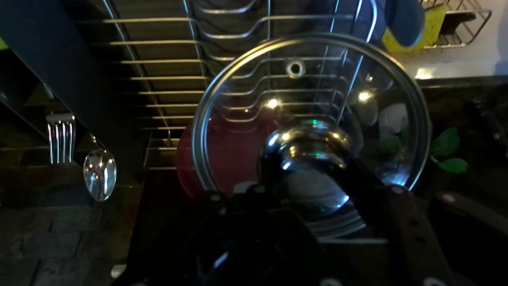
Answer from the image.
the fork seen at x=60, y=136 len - 54 mm
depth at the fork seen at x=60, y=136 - 315 mm
